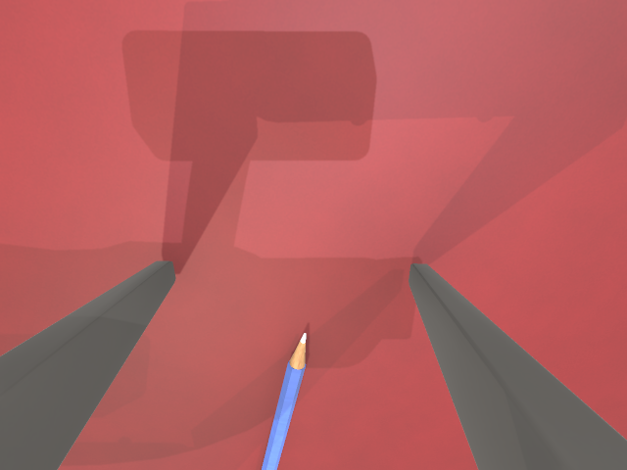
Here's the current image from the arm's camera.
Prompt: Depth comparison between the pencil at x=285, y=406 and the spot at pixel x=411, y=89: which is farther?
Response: The more distant is the pencil at x=285, y=406.

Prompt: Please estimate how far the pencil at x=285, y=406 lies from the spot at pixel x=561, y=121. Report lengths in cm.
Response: About 15 cm.

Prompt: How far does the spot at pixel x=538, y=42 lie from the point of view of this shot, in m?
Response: Looks like 0.09 m.

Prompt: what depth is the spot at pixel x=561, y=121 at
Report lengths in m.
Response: Roughly 0.10 m.

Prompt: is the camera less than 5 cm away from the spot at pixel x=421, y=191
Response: no

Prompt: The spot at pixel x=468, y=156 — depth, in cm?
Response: Depth: 11 cm.

